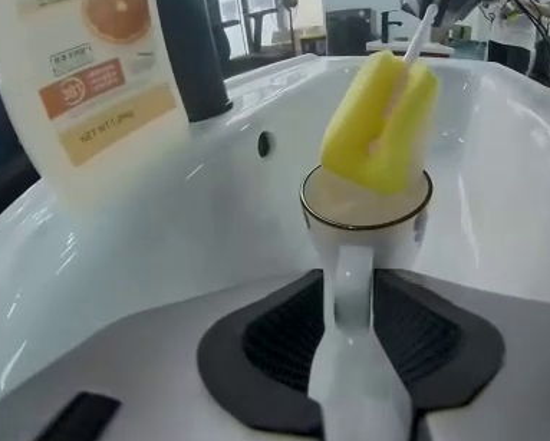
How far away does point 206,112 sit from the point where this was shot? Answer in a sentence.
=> The depth is 17.7 centimeters.
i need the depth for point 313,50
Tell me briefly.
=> 260.7 centimeters from the camera.
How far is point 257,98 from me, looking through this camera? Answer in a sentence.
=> The camera is 19.7 centimeters from point 257,98.
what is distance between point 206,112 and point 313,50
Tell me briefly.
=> About 349.0 centimeters.
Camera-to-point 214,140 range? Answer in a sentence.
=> Point 214,140 sits about 15.3 centimeters away.
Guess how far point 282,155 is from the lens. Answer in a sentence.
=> I'd say 20.9 centimeters.
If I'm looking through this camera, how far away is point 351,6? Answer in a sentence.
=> I'd say 195.0 centimeters.
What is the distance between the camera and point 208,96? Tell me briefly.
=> Roughly 17.1 centimeters from the viewpoint.
